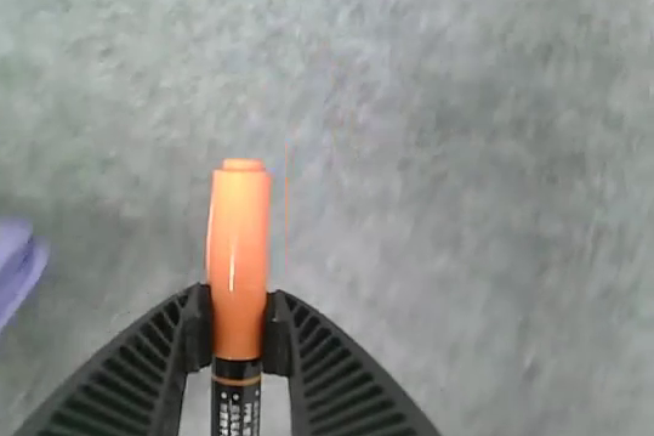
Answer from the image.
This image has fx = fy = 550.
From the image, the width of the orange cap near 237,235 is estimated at 1.4 cm.
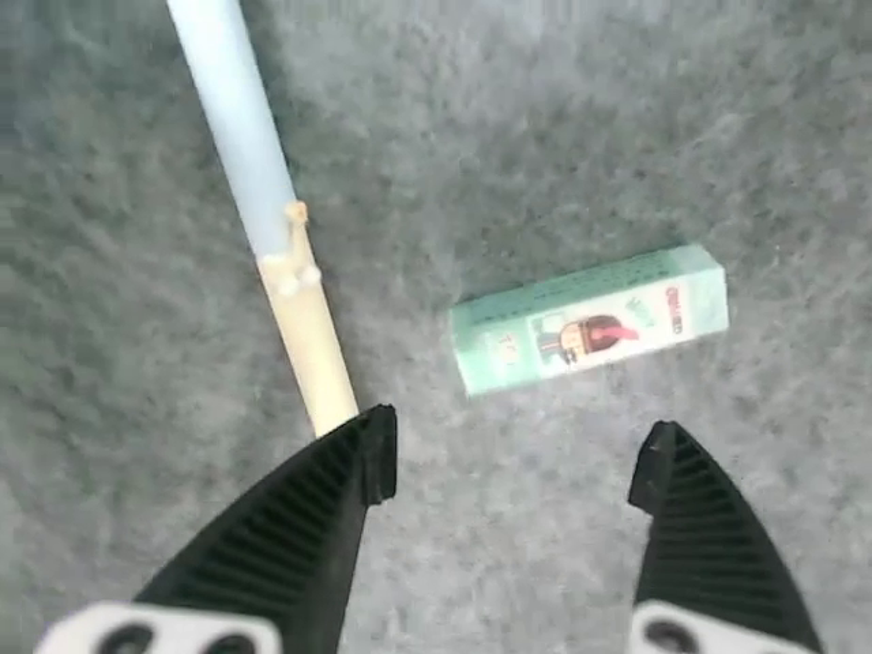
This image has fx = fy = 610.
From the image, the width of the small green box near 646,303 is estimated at 2.2 cm.
